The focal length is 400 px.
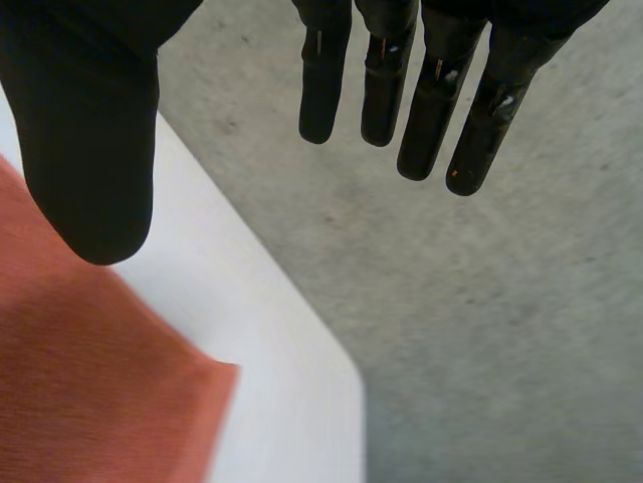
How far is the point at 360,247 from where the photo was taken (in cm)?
60.9

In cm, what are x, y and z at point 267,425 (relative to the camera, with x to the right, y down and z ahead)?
(-4.4, 16.5, 34.9)

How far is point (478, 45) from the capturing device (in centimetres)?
52.6

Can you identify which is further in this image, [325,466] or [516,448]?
[516,448]

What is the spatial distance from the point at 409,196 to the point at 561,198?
0.700 ft

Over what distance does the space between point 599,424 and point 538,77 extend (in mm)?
548

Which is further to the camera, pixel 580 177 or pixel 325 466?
pixel 580 177

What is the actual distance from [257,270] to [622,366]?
0.577 m

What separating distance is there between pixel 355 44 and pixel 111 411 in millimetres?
512

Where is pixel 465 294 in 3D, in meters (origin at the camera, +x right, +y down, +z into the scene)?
(0.227, 0.086, 0.607)

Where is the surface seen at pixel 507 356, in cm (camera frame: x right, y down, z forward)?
(30.1, 18.7, 62.3)

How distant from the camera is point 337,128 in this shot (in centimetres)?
57.0

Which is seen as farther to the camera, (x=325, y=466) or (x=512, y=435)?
(x=512, y=435)

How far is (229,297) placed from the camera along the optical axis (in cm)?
43.5

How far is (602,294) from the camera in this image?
22.96 inches

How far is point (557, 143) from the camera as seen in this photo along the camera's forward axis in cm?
54.3

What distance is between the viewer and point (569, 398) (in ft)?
2.057

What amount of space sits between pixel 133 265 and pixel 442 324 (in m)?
0.469

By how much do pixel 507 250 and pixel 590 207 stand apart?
12.5 cm

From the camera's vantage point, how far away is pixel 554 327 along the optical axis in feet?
1.980

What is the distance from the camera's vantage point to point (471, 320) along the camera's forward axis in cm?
61.6
